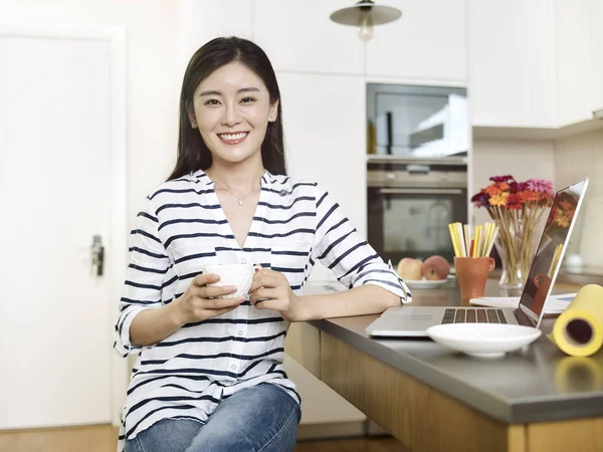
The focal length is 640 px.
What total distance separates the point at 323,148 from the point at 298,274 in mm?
1699

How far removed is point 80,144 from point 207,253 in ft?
7.42

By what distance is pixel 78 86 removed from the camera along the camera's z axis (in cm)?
328

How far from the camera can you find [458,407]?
2.32 feet

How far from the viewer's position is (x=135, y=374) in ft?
4.11

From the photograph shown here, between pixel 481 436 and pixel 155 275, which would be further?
pixel 155 275

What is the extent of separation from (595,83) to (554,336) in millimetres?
2528

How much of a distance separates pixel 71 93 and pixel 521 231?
2.42 metres

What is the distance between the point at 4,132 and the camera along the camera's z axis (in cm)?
319

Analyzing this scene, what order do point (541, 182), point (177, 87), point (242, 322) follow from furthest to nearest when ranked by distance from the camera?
point (177, 87), point (541, 182), point (242, 322)

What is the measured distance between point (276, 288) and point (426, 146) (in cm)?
216

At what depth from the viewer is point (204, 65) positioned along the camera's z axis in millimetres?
1359

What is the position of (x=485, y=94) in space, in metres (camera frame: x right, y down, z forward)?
(0.92, -0.65, 3.19)

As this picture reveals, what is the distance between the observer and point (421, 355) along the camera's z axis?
80 centimetres

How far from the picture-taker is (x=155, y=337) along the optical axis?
1.20 m

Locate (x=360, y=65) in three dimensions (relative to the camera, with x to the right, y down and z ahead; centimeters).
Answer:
(28, -75, 301)

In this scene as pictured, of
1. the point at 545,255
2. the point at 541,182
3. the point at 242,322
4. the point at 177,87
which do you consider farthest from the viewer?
the point at 177,87

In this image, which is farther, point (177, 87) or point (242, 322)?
point (177, 87)

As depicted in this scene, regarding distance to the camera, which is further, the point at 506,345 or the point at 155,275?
the point at 155,275

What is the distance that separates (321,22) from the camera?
2955mm

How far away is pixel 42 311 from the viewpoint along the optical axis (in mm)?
3205

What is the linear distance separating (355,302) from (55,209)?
7.91ft

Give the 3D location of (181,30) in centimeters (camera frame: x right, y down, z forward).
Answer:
(-54, -89, 290)
